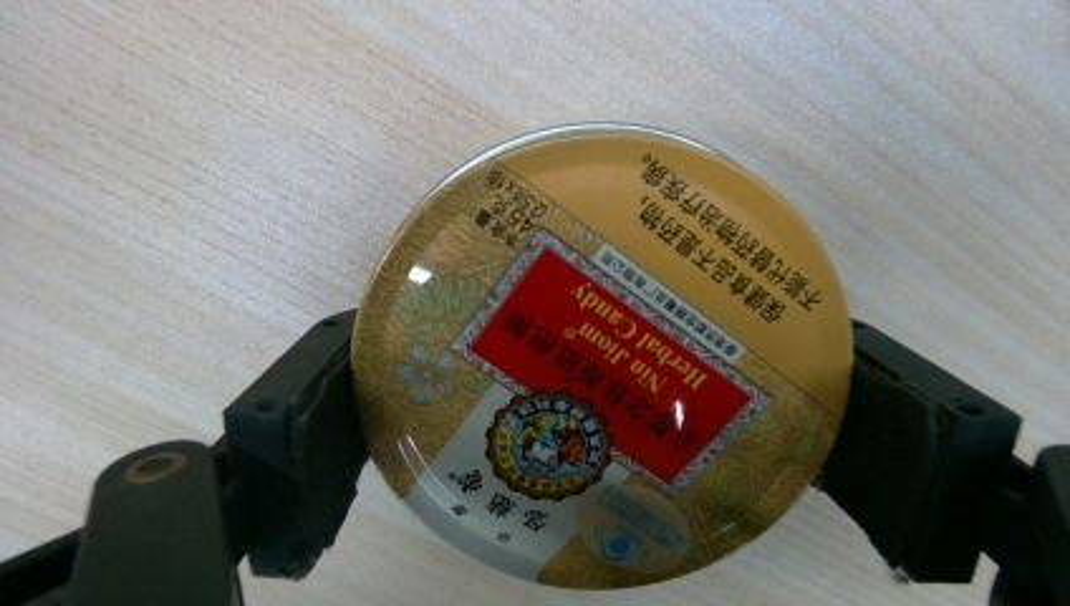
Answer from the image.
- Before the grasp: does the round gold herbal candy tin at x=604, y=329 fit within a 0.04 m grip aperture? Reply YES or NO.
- NO
